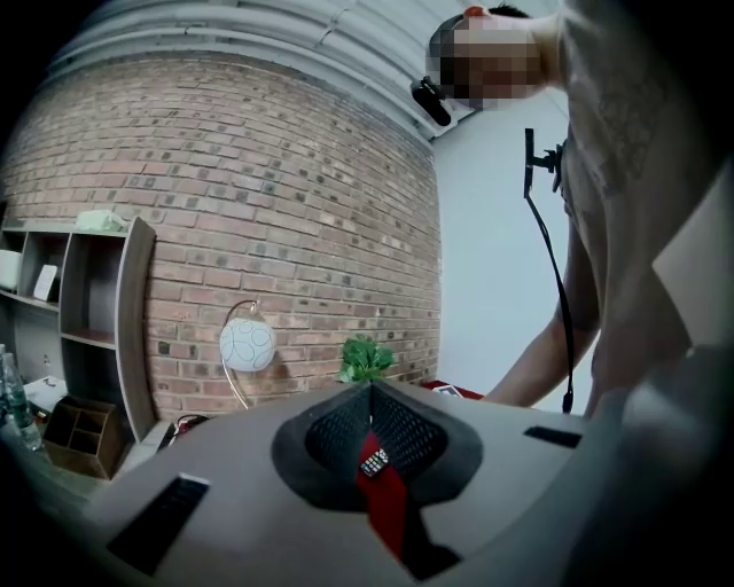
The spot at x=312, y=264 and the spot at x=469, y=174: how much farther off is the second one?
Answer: 36.8 cm.
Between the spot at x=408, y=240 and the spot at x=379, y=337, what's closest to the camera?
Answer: The spot at x=379, y=337.
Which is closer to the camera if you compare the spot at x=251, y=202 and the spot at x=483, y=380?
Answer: The spot at x=251, y=202.
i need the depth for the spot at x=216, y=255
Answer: 44.3 cm.
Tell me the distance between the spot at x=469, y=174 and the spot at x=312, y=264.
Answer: 127.4 cm.
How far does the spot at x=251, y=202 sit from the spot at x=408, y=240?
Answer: 78.7 cm.
